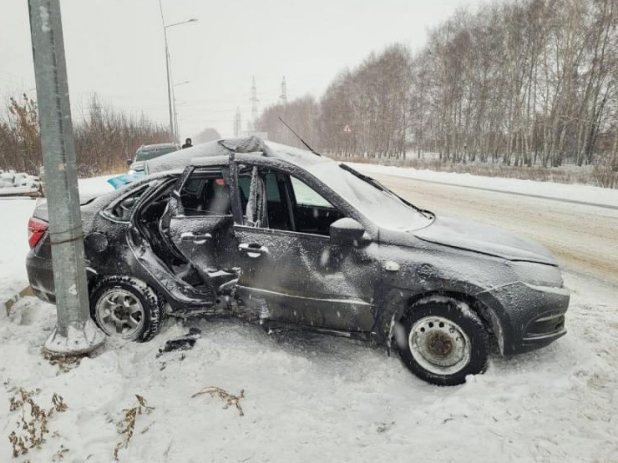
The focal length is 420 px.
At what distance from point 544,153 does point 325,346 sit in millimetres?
35039

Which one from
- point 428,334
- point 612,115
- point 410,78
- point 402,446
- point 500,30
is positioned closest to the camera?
point 402,446

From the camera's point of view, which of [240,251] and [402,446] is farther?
[240,251]

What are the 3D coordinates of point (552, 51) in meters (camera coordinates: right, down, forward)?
(18.68, -13.84, 32.13)

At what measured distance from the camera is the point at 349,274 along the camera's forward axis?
3.18 metres

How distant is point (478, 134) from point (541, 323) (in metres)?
44.5

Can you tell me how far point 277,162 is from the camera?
361 centimetres

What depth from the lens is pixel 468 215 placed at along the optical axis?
1001 centimetres

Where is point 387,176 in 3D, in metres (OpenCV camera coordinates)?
(4.29, -3.00, 22.69)

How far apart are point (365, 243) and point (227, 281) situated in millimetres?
1220

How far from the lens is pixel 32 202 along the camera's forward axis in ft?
38.8

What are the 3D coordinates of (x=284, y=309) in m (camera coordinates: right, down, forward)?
(-0.20, 0.64, 3.38)

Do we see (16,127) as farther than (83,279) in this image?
Yes

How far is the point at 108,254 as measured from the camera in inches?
144

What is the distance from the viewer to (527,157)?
3359 cm

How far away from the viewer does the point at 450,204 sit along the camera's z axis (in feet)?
38.8

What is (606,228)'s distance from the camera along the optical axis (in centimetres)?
859

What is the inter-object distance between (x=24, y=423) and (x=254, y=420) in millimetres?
1350

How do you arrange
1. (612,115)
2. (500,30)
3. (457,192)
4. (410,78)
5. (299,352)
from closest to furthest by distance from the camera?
1. (299,352)
2. (457,192)
3. (612,115)
4. (500,30)
5. (410,78)

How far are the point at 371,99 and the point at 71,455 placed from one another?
5689cm

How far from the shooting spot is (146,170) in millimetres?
4154

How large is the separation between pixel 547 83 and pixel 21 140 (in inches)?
1345

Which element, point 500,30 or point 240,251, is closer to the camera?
point 240,251
